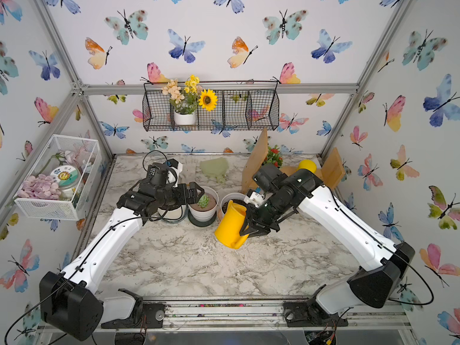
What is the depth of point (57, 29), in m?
0.794
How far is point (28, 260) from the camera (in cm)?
71.7
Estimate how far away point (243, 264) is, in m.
0.864
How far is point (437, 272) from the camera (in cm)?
64.5
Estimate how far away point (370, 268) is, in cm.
42.8
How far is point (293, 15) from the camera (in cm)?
77.6
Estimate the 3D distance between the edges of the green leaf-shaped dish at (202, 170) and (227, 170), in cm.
13.2
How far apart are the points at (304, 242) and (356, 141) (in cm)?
51.2
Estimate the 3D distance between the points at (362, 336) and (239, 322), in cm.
39.8
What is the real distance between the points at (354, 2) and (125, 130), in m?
1.050
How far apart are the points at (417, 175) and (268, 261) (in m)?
0.561
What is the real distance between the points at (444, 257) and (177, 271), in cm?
82.4
